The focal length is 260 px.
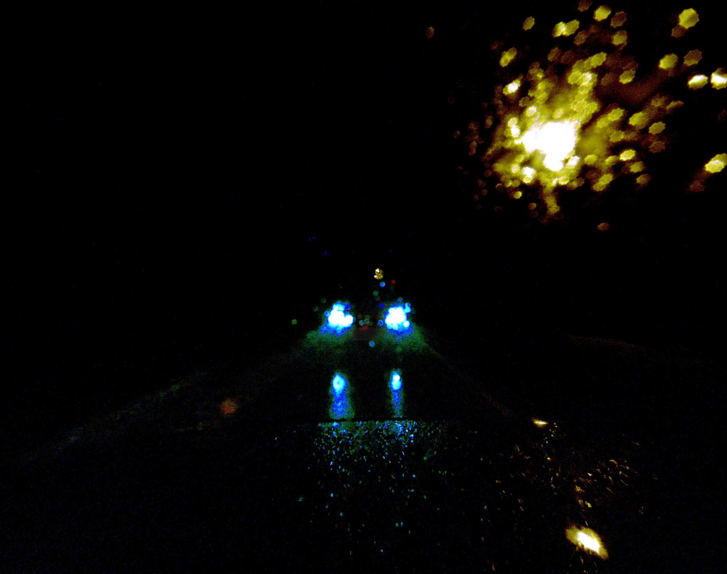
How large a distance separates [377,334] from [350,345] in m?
0.67

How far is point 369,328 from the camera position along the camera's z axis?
6.14 metres

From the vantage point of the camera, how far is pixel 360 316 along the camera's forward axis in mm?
6283

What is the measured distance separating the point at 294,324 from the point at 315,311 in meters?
5.86

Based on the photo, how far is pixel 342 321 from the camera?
6.17m

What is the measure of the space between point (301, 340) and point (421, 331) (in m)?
4.45

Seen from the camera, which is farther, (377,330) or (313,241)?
(313,241)

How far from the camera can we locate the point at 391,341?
6042mm

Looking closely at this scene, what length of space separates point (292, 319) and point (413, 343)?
796 centimetres

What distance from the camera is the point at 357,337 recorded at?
6.03 metres

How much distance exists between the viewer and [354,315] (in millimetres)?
6412

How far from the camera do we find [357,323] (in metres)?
6.01

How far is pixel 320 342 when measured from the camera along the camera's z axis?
8.06m

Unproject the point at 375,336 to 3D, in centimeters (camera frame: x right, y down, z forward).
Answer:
(26, 109, 594)

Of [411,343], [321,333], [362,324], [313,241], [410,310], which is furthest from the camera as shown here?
[313,241]

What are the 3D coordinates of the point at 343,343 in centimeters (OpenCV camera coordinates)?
(-51, 128, 605)

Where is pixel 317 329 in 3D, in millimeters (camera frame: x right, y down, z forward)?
(-1969, 1653, 10706)

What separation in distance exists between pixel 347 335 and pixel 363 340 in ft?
1.29

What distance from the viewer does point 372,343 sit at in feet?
20.1

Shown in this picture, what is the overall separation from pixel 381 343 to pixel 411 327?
16.6ft

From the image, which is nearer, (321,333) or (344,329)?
(344,329)

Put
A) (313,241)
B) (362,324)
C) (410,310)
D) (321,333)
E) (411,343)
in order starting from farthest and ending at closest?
(313,241) → (410,310) → (321,333) → (411,343) → (362,324)

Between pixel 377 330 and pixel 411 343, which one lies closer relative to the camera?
pixel 377 330
